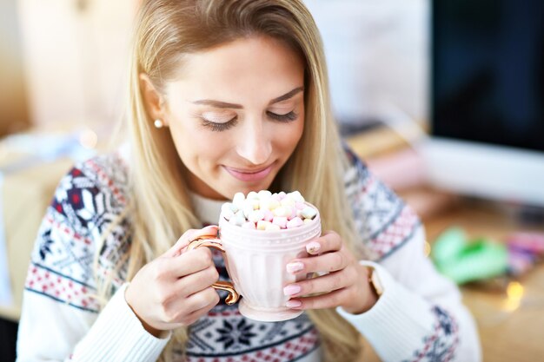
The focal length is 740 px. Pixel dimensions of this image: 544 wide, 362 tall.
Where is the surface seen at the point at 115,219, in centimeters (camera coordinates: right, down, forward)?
(-23, 6, 110)

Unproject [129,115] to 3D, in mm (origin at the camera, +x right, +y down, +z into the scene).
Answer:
(-206, -95, 1065)

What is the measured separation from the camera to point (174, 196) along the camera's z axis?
1101mm

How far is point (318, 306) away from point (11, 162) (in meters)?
0.99

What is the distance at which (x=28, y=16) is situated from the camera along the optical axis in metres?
3.52

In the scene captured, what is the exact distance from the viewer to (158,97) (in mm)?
1042

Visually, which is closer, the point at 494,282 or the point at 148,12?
the point at 148,12

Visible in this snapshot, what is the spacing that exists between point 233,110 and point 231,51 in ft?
0.24

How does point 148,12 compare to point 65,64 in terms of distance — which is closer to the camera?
point 148,12

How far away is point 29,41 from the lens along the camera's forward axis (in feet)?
11.8

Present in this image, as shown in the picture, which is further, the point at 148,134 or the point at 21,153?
the point at 21,153

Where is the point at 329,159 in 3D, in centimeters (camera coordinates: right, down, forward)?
(9, -3, 113)

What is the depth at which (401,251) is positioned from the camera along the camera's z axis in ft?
4.02

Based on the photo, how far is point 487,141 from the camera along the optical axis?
6.35ft

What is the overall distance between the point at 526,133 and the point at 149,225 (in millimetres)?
1112

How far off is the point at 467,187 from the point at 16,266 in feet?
3.85

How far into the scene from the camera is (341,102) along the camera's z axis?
2.71 m

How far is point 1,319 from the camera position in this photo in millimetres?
1440

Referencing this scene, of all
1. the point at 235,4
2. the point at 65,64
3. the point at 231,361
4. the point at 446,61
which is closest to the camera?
the point at 235,4

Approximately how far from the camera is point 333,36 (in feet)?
8.67

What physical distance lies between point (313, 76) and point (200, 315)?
13.8 inches

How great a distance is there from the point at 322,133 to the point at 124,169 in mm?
329

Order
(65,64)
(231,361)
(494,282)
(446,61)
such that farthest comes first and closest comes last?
1. (65,64)
2. (446,61)
3. (494,282)
4. (231,361)
